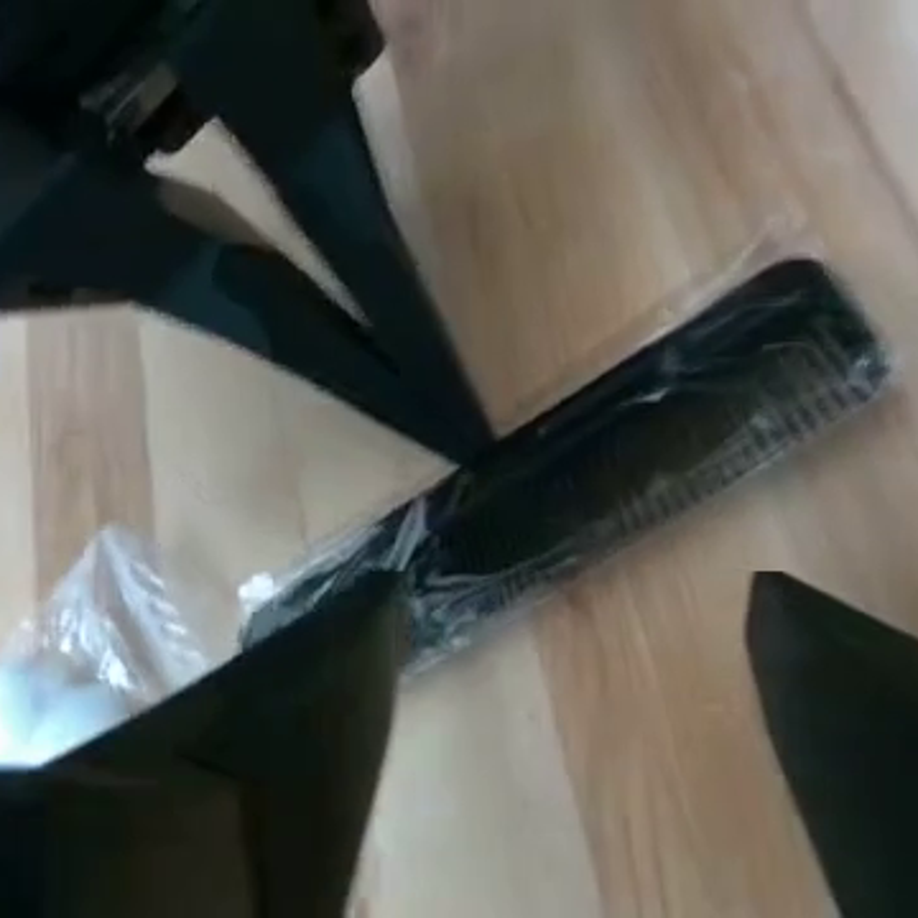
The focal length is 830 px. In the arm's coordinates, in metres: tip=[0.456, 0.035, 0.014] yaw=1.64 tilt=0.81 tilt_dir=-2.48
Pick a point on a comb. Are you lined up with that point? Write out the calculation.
Comb: at (674, 447)
Spot straight below the gripper: (635, 617)
Gap right in the picture: about 0.011 m
Gap up in the picture: about 0.023 m
Picture right, in the arm's axes = (cos(yaw), sin(yaw)) = (cos(1.64), sin(1.64)) = (-0.069, 0.998)
Picture up, in the arm's axes = (-sin(yaw), cos(yaw)) = (-0.998, -0.069)
Move = gap right * picture right + gap up * picture up = 0.011 * (-0.069, 0.998) + 0.023 * (-0.998, -0.069) = (-0.024, 0.009) m
Target = tip + move = (0.456, 0.035) + (-0.024, 0.009) = (0.432, 0.044) m
Length of the move = sqrt((-0.024)^2 + 0.009^2) = 0.026 m
Lined up (within 0.02 m)? 0.026 >= 0.02, so no
